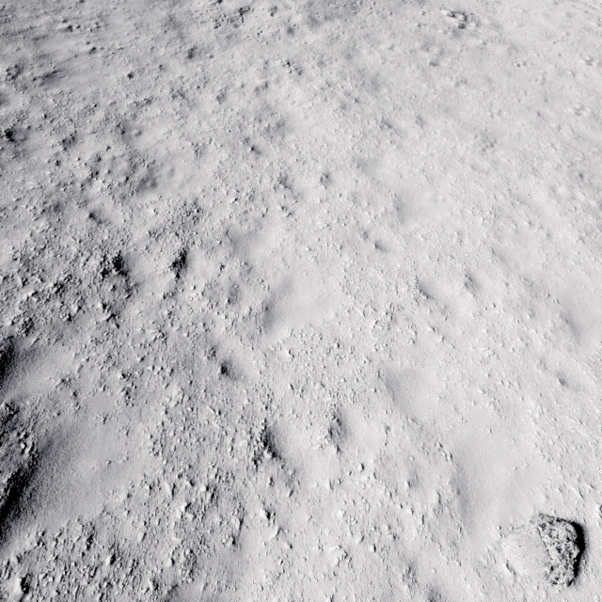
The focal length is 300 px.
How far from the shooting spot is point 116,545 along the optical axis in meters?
3.63

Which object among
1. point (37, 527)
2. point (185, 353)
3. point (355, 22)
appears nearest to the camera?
point (37, 527)

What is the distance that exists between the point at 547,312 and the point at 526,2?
19360mm

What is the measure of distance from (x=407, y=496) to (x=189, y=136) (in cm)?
886

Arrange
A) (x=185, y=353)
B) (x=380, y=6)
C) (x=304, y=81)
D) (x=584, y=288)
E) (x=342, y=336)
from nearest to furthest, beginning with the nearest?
1. (x=185, y=353)
2. (x=342, y=336)
3. (x=584, y=288)
4. (x=304, y=81)
5. (x=380, y=6)

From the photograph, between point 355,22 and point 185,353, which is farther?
point 355,22

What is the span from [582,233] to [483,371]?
4.88 m

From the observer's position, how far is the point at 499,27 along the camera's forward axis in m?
13.3

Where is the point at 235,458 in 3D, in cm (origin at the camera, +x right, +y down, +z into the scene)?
(-95, 230, 439)

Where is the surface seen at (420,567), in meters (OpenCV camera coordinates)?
(1.59, 3.53, 3.98)

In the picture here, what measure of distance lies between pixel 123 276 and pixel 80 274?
68 cm

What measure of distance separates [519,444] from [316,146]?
7.97 meters

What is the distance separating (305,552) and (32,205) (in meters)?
7.50

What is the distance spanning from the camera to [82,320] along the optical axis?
4891 millimetres

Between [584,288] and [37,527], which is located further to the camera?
[584,288]

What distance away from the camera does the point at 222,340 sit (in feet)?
17.3

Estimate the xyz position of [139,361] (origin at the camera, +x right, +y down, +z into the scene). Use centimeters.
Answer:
(-256, 96, 477)

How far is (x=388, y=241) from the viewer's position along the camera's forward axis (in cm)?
679

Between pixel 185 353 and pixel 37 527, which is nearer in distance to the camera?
pixel 37 527

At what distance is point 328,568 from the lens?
3.87 m

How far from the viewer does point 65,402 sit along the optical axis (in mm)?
4258

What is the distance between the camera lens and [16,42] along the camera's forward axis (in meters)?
7.80

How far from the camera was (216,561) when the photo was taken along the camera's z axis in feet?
12.3
